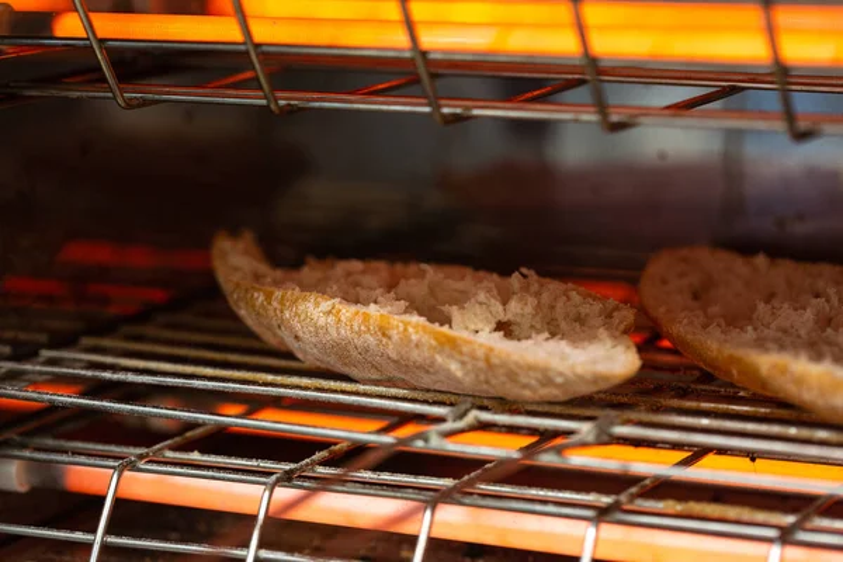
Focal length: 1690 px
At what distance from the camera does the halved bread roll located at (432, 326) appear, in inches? 18.0in
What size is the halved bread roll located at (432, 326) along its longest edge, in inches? 4.7in
